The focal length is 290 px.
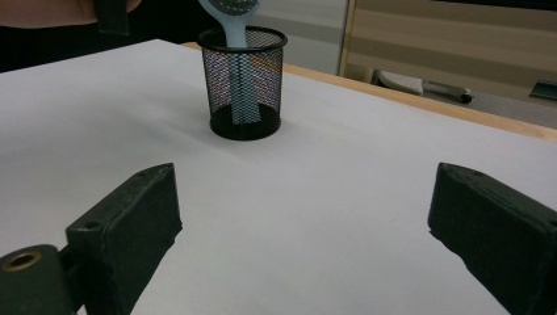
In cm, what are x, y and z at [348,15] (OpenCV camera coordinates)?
(33.8, -67.9, 135.7)

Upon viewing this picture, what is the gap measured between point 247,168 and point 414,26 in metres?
1.281

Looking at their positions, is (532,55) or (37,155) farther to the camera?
(532,55)

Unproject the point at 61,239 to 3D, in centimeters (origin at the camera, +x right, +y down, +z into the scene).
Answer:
(-15.2, 5.8, 19.8)

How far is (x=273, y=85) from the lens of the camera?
290 mm

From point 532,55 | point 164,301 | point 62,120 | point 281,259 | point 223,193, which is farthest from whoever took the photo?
point 532,55

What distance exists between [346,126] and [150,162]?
218 mm

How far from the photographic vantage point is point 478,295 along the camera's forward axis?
173mm

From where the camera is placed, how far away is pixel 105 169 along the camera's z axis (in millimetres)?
263

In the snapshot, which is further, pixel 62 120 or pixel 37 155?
pixel 62 120

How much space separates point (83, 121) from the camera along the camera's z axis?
33.6 centimetres

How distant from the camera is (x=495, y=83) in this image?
1169mm

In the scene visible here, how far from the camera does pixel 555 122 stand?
156.6 cm

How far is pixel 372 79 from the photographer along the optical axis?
199.8 centimetres

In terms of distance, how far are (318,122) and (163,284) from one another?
0.242 meters

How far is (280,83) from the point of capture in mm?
303

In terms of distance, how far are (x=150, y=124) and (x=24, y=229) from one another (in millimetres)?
162
